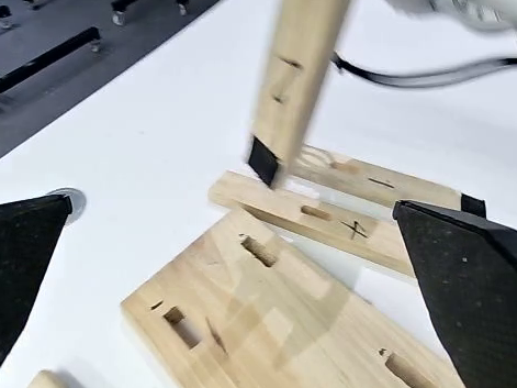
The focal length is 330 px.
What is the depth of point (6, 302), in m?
0.07
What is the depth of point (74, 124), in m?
0.47
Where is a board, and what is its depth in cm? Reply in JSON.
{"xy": [368, 237], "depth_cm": 29.7}
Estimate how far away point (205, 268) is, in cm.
28.5
